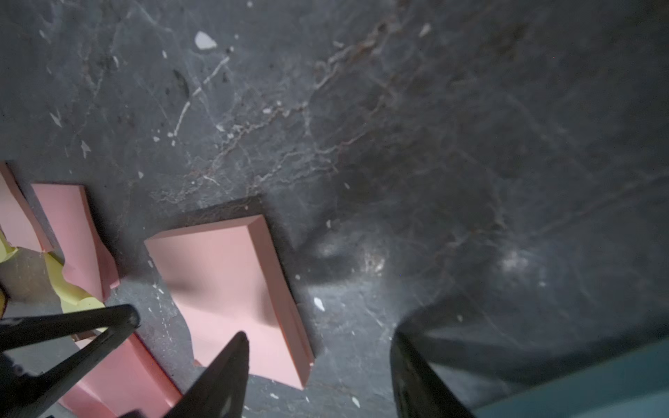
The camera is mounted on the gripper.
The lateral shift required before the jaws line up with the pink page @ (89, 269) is 6.9 in left.
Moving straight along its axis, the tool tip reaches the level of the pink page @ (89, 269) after 2.9 in.
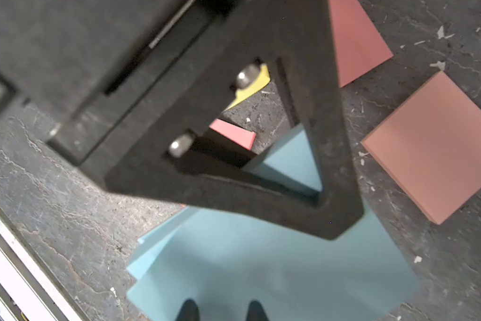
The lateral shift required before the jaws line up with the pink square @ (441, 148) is 6.4 in right.
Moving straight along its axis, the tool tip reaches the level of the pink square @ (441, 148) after 5.9 in.
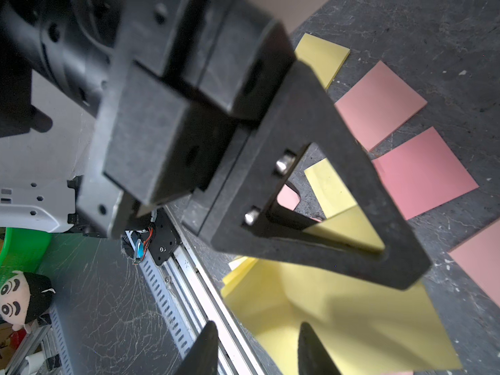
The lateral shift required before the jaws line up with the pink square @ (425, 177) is 7.2 in right.
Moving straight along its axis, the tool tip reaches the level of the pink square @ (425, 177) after 6.9 in.
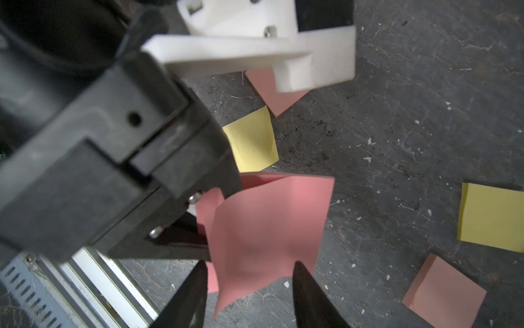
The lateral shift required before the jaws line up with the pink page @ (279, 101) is 1.4 in right.
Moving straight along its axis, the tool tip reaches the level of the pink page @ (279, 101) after 8.4 in.
